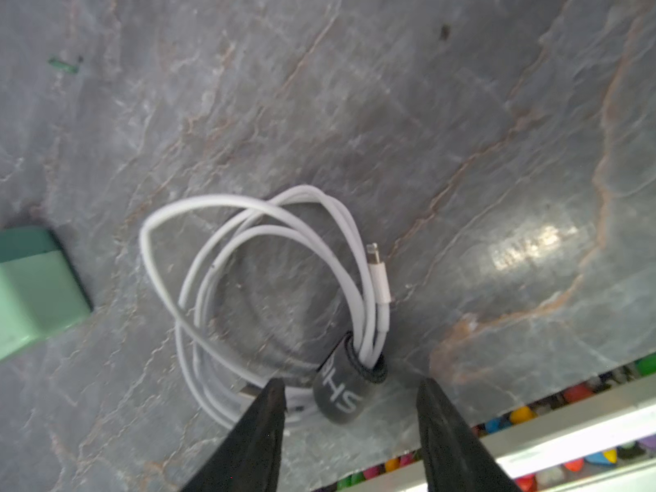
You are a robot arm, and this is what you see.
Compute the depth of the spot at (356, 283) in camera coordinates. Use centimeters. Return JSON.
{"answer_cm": 9.8}
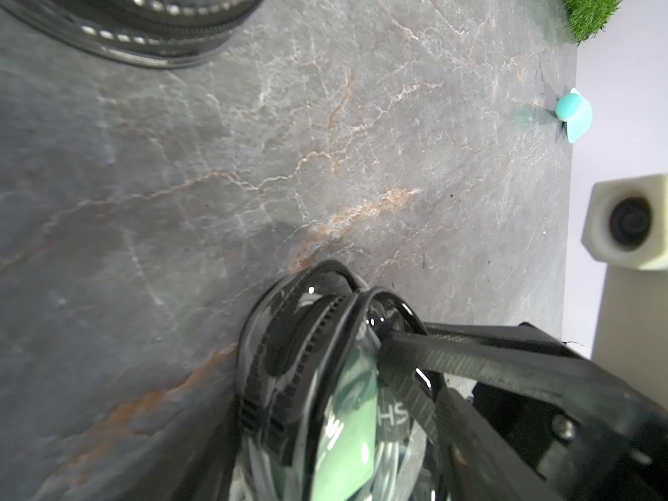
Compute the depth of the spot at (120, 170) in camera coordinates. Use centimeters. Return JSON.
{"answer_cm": 7.3}
